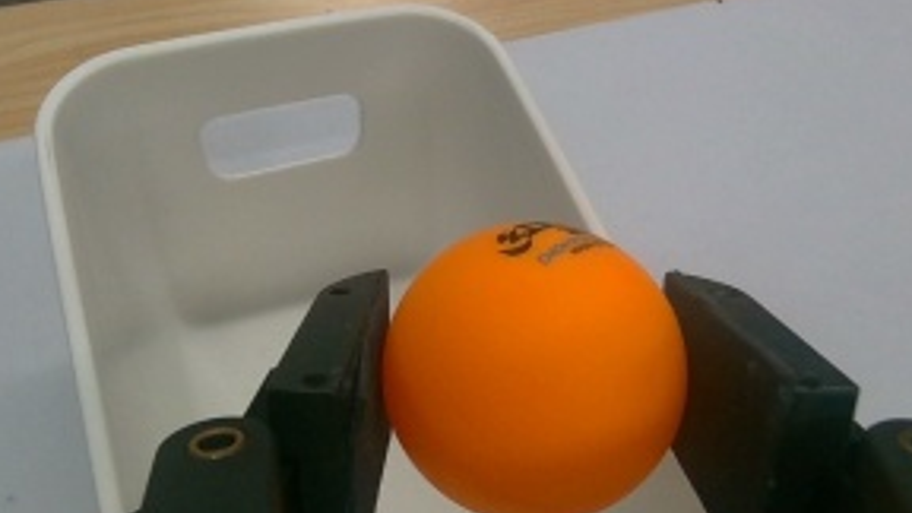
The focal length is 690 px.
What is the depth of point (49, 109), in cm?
13.3
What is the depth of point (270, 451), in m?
0.07
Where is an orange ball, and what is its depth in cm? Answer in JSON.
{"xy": [533, 362], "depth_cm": 8.3}
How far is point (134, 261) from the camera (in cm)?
17.7
